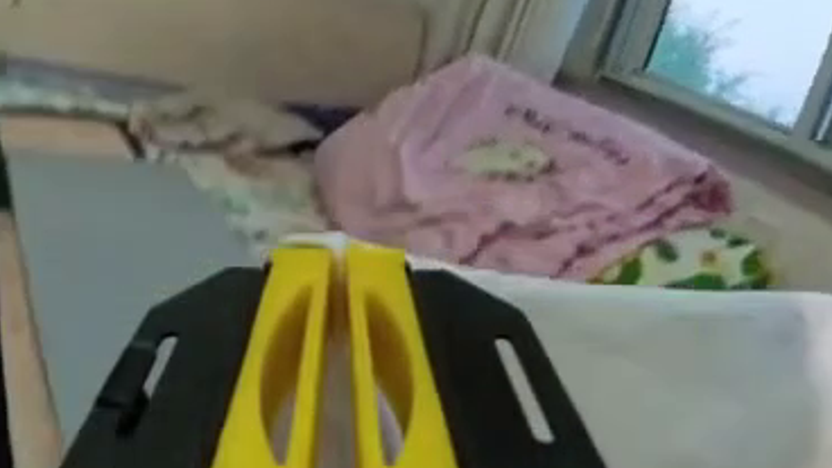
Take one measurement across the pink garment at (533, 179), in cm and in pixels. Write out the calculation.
Real size ≈ 122.6 cm
Opposite edges: (343, 127), (696, 224)
Apparent size = √((696 - 343)² + (224 - 127)²) = 366 px
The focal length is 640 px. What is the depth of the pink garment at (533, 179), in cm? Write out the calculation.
Distance from the camera = focal length · real size / apparent size = 640 · 122.6 / 366 = 214.4 cm
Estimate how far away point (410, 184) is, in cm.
194.3
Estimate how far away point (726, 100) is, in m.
2.433
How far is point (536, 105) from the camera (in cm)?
216.3
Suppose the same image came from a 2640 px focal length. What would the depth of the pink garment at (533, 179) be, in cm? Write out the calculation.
Distance from the camera = focal length · real size / apparent size = 2640 · 122.6 / 366 = 884.3 cm
